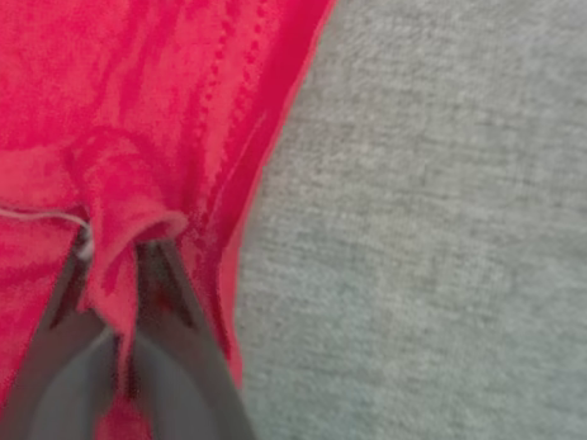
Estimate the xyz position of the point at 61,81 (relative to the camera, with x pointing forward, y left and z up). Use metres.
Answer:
(0.097, 0.037, 0.023)

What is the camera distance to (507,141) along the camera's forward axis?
104 mm

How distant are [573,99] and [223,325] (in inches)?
2.39

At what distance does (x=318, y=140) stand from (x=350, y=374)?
36 mm

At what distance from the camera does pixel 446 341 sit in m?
0.103

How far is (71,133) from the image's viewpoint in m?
0.097

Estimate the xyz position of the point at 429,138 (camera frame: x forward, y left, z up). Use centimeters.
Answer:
(10.3, -1.9, 1.2)

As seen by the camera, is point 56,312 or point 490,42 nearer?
point 56,312

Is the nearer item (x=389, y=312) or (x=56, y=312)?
(x=56, y=312)

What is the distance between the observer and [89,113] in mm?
97

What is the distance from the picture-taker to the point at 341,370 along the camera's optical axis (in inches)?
4.04

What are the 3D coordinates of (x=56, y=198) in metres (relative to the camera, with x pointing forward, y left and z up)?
(0.094, 0.037, 0.003)

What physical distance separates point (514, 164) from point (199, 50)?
4.9cm

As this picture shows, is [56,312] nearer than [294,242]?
Yes

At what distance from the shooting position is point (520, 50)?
0.341ft

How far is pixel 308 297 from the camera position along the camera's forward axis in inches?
4.01

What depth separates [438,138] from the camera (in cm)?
10.3

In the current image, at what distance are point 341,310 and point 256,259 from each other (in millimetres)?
15

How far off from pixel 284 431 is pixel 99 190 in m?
0.047

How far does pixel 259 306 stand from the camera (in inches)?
3.99
